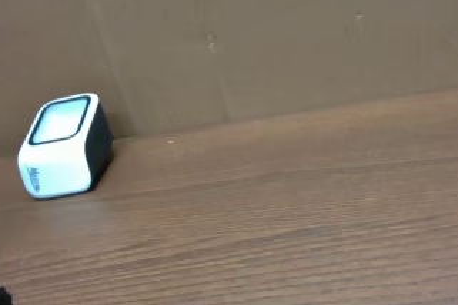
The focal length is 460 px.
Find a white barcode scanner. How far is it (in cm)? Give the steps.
Pixel: (66, 151)
Edges: (17, 156), (111, 137)
Size in pixels = √((111 - 17)² + (156 - 137)²) = 96 px
Real size ≈ 11.8 cm
Distance = focal length · real size / size in pixels = 460 · 11.8 / 96 = 56.5 cm
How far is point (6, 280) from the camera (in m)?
0.443
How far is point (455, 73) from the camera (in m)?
0.580
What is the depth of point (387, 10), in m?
0.558
